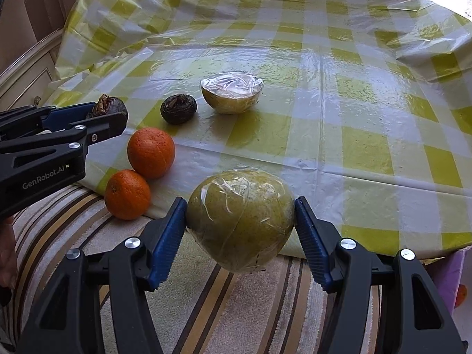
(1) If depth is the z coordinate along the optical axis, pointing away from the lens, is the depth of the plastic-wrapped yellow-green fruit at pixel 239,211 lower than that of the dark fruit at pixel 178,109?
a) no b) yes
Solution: b)
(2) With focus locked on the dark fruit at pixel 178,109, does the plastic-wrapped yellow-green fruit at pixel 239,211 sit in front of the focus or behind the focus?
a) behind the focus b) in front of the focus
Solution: b)
